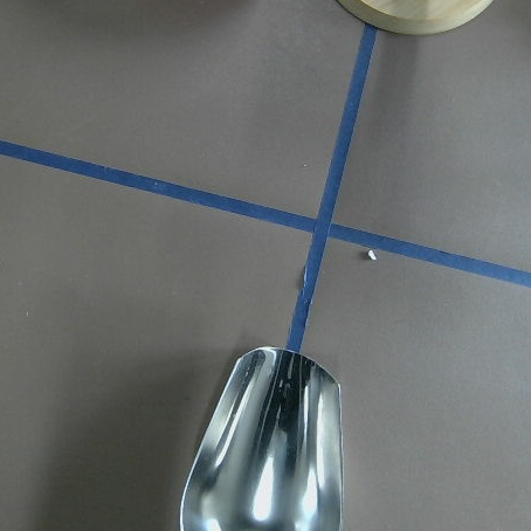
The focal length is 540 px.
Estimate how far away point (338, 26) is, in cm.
40.5
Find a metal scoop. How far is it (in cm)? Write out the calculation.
Location: (267, 473)
Opposite edges: (204, 439), (340, 439)
Size in pixels = 340 - 204 = 136 px
True size ≈ 8.9 cm
Depth = focal length × true size / size in pixels = 540 × 8.9 / 136 = 35.3 cm
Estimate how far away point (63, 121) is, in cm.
39.3
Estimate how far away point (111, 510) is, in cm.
35.9
